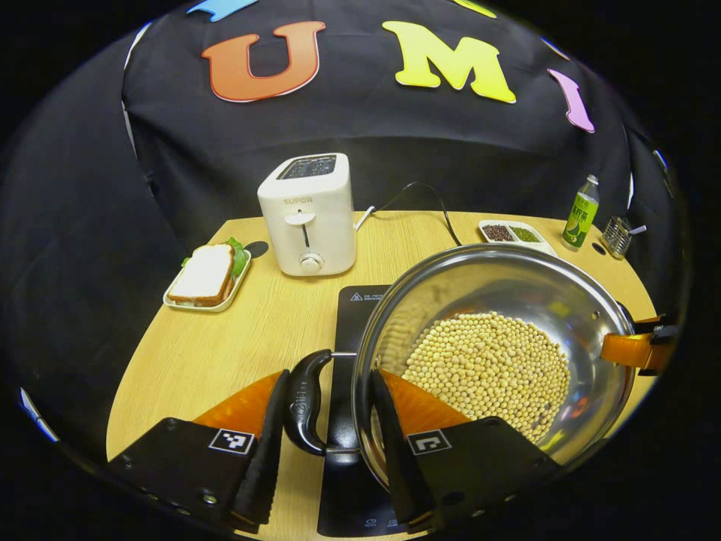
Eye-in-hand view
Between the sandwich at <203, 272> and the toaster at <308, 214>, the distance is 19 cm.
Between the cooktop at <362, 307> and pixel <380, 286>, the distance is 4 cm.
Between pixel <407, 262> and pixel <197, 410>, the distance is 38 cm.
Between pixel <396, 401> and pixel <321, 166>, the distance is 34 cm.
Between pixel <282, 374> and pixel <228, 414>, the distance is 5 cm.
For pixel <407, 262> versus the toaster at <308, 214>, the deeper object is pixel <407, 262>.
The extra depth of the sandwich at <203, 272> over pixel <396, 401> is 20 cm.
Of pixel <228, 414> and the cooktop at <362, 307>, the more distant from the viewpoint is the cooktop at <362, 307>.
